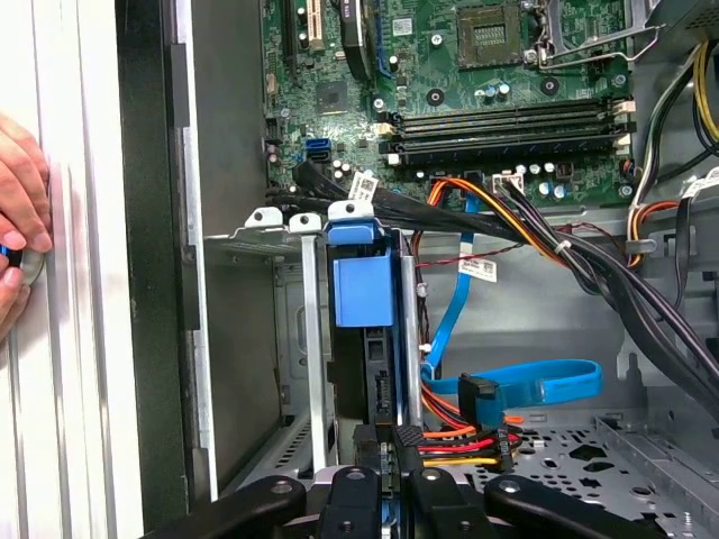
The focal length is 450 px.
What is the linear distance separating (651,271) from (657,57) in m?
0.145

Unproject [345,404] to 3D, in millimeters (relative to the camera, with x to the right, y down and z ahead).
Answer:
(-4, 51, 174)

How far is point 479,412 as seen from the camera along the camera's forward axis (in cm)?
17.3

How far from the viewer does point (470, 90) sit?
29.9cm

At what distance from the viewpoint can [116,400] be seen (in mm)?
355

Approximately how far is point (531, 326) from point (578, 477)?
0.108 meters

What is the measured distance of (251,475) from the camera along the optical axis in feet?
0.717

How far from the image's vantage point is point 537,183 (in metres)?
0.289

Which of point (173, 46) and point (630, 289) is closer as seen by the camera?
point (173, 46)

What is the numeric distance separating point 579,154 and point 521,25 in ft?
0.310

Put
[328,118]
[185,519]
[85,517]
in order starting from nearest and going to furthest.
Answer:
1. [185,519]
2. [328,118]
3. [85,517]

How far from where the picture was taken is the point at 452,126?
29.2 cm

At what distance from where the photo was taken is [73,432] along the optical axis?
0.359 meters

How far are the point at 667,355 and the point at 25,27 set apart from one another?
19.76 inches

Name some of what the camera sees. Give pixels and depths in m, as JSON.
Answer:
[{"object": "computer case", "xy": [151, 336], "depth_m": 0.162}, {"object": "disk", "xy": [362, 281], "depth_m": 0.168}, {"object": "metal cage", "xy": [260, 229], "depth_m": 0.175}, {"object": "table", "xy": [79, 359], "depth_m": 0.359}]

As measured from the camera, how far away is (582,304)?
0.308 metres

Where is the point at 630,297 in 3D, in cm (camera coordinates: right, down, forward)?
(12.8, 1.1, 20.7)

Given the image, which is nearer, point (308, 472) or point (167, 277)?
point (167, 277)
